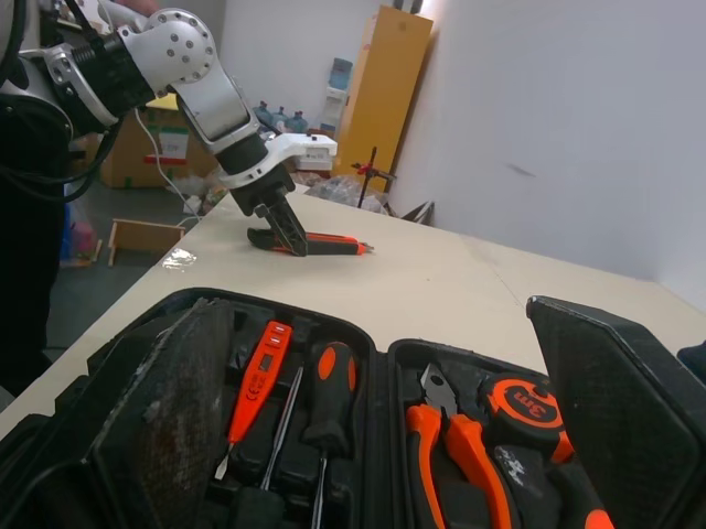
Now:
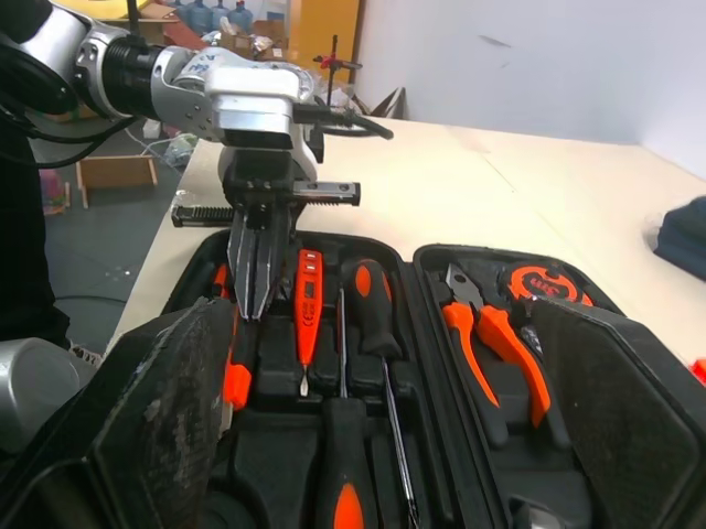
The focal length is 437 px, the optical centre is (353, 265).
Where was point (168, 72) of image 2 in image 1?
moved
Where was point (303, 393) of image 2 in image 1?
[218, 477]
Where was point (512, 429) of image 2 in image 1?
out of view
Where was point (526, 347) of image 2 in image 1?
[496, 469]
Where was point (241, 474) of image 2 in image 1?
out of view
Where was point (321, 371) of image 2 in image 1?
[246, 454]
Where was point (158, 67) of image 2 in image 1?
moved
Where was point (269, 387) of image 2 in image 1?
hidden
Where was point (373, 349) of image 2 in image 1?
[314, 439]
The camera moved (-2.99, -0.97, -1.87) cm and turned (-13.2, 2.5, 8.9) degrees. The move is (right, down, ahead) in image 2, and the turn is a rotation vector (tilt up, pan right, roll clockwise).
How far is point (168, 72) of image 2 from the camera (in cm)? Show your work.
Match in image 1: it moved, so can't triangulate
Depth by eye: about 29.8 cm
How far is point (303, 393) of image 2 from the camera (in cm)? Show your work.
Match in image 1: (218, 477)
Lens distortion: small
Without the rotation = (218, 477) rotated by (13.2, -2.5, -8.9) degrees = (234, 383)
Parallax in x = 234 - 303 = -69 px
Pixels from centre = 234 - 353 = -119 px
Depth = (focal length * move right - pixels from centre * move ahead) / parallax = (437 * (-2.99) - (-119) * (-1.87)) / (-69) = (-1306.63 - 222.53) / (-69) = -1529.16 / (-69) = 22.2 cm
